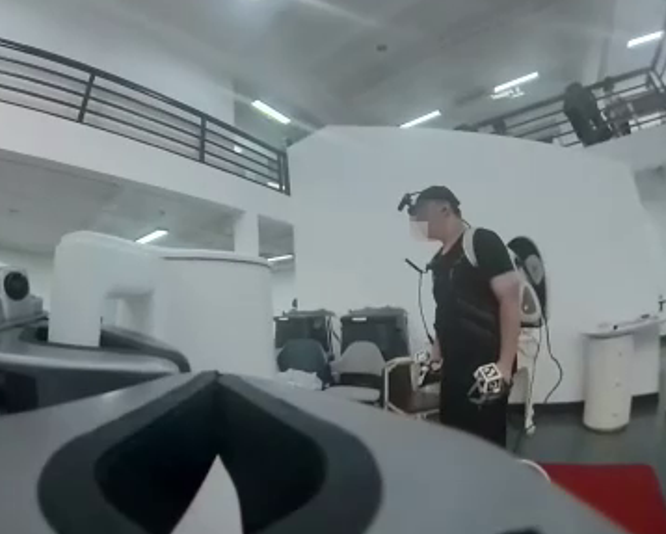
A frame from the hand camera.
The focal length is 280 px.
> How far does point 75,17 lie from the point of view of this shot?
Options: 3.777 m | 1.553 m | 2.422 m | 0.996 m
1.553 m
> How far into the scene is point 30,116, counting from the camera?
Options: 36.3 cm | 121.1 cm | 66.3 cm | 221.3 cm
121.1 cm
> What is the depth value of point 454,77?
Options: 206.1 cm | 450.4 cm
450.4 cm
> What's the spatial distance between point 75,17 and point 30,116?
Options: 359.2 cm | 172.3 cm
172.3 cm
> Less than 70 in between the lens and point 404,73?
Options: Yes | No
No
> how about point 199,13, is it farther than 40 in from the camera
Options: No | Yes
Yes
